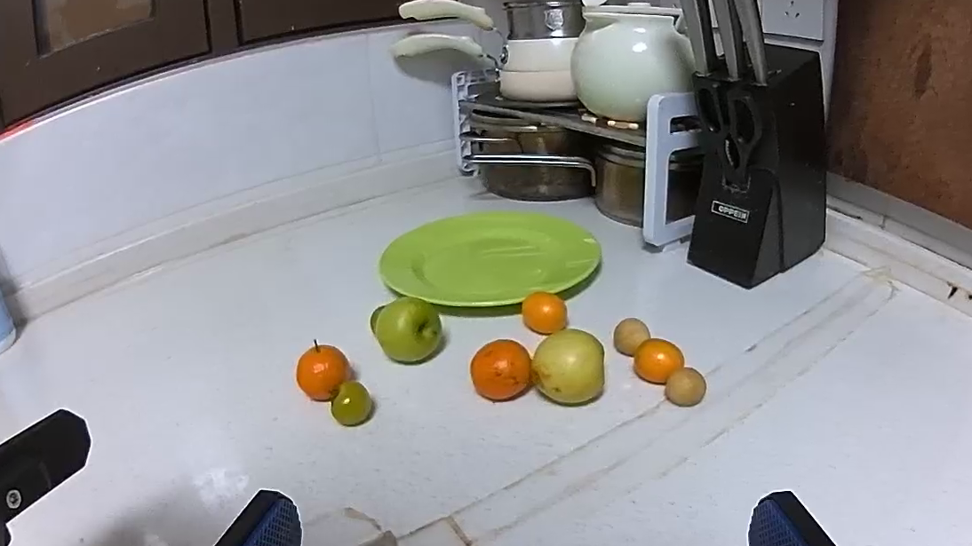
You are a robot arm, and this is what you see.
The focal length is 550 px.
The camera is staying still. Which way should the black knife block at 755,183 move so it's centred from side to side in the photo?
left
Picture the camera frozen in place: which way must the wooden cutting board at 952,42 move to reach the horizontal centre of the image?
left
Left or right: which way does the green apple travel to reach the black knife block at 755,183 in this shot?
right
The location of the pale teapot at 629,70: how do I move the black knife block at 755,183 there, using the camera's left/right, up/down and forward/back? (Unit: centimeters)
left 10.7; up 12.9; forward 4.3
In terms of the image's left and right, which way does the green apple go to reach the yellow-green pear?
right
